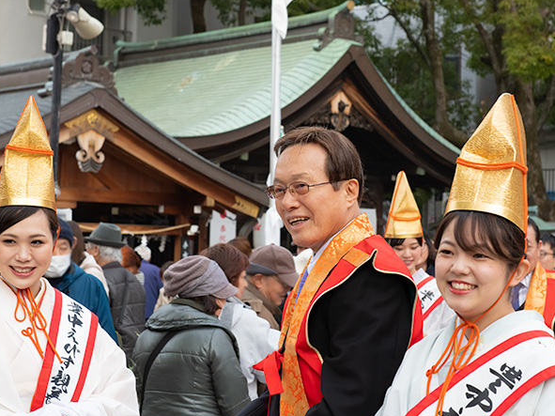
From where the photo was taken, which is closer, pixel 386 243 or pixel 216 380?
pixel 386 243

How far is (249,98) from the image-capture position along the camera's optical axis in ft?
40.1

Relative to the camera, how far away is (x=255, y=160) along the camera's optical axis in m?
12.7

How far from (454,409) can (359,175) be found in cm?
91

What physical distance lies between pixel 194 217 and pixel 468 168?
29.6 feet

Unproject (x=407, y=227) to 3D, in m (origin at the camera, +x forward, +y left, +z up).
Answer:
(5.73, -0.87, -0.13)

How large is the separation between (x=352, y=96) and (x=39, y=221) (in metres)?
9.52

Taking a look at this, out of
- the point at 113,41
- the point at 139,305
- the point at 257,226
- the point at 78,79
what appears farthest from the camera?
the point at 113,41

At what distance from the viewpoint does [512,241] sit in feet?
7.74

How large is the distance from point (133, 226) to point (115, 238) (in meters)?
3.65

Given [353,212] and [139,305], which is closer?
[353,212]

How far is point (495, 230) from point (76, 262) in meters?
4.06

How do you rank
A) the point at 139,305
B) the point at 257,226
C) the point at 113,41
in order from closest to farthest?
the point at 139,305 → the point at 257,226 → the point at 113,41

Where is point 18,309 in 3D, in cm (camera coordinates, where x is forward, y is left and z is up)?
(321, 96, -37)

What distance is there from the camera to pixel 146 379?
4.10 metres

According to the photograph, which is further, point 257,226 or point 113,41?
point 113,41

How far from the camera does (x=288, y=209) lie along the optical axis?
9.28 feet

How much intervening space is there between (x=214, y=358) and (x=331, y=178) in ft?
4.79

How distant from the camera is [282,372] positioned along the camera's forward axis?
2761mm

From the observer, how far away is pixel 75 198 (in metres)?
10.1

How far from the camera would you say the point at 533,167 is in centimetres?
1715

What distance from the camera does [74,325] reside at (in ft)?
10.9

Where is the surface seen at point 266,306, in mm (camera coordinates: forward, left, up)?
(5746, 75, -656)
